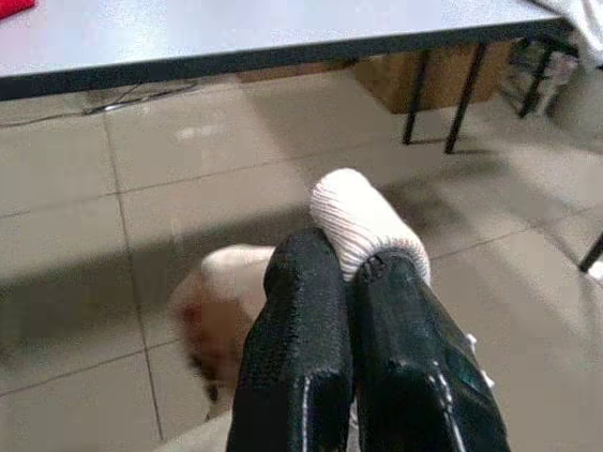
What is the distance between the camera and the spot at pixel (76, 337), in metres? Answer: 0.931 m from the camera.
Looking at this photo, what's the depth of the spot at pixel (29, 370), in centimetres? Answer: About 88.6 cm.
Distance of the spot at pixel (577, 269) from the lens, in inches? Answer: I'd say 42.0 in.
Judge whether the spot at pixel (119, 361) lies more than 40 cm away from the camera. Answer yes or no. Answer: yes
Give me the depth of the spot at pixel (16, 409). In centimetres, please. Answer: Close to 84.3 cm.
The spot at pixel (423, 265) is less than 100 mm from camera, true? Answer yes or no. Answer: yes
